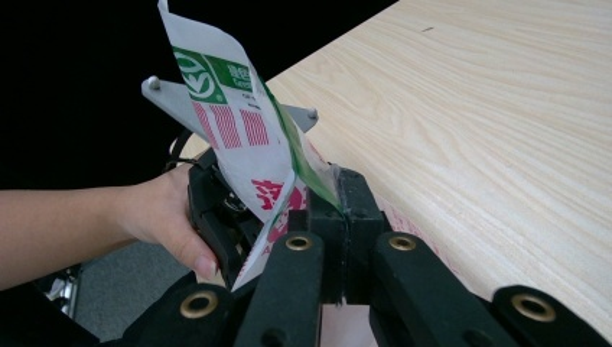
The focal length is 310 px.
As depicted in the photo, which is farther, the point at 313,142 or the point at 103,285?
the point at 103,285

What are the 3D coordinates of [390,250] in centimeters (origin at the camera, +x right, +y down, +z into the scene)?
(1.9, 1.7, 6.9)

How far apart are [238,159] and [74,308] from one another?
1490 millimetres

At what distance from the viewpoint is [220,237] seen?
0.190 meters

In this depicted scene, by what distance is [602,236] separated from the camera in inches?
7.54

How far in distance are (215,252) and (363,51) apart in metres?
0.346

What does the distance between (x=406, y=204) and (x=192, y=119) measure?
0.178m

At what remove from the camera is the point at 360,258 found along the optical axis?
0.261 feet

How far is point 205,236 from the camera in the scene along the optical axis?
0.196 metres

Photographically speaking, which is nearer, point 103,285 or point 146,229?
point 146,229

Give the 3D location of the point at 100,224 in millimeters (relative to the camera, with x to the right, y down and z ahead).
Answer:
(-173, 43, 262)

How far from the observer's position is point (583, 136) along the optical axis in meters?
0.237

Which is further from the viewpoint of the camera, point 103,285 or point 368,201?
point 103,285

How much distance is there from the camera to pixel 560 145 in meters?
0.239

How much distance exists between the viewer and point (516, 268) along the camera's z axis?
0.646 ft

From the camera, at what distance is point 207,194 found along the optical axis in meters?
0.193

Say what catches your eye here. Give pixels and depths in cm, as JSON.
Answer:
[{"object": "bag", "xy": [238, 122], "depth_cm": 10.7}]

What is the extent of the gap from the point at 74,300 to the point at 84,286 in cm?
5.5
